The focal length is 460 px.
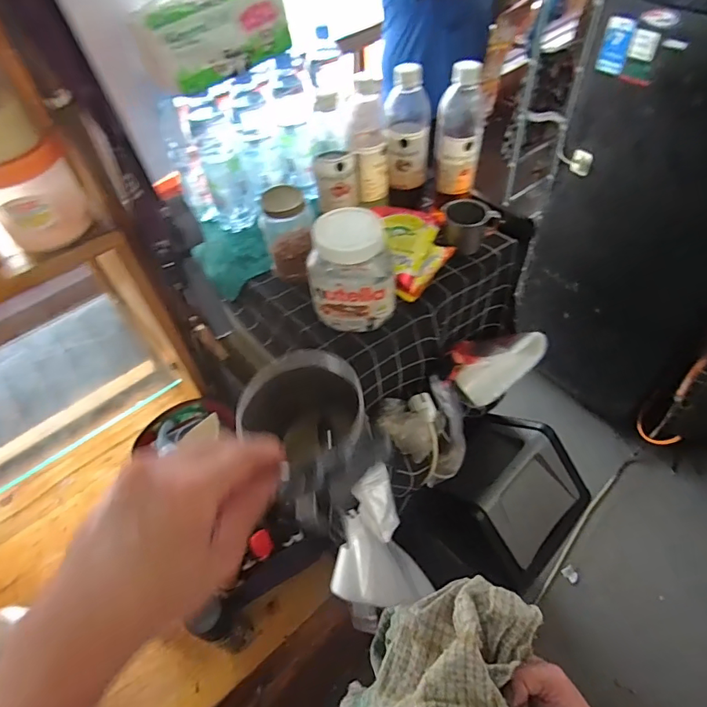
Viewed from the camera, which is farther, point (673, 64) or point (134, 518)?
point (673, 64)

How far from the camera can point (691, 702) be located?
1.204m

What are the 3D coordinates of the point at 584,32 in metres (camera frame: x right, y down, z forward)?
(0.608, -0.846, 1.214)

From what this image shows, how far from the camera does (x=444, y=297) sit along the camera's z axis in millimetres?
692

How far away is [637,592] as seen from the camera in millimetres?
1360

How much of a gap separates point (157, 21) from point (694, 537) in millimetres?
1848

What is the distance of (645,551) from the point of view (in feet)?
4.659

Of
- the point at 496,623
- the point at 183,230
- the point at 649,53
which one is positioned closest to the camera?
the point at 496,623

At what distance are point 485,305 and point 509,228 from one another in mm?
136

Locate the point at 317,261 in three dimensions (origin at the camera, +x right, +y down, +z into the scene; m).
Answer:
(-0.046, -0.117, 0.582)

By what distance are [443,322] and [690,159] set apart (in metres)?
0.989

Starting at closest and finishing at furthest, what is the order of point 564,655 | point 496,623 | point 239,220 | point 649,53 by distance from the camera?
point 496,623, point 239,220, point 649,53, point 564,655

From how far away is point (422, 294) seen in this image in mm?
680

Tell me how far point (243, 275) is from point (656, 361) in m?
1.400

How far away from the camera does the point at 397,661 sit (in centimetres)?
40.4

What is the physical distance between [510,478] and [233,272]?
26.50 inches

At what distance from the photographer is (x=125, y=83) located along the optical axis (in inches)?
25.83

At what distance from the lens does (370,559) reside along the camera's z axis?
56.7 cm

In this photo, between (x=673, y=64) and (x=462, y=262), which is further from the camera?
(x=673, y=64)

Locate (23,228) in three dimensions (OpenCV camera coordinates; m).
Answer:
(-0.311, -0.118, 0.434)

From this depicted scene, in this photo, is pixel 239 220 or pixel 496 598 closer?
pixel 496 598

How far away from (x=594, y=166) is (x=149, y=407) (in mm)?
1317

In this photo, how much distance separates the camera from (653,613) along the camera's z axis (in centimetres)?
133.4
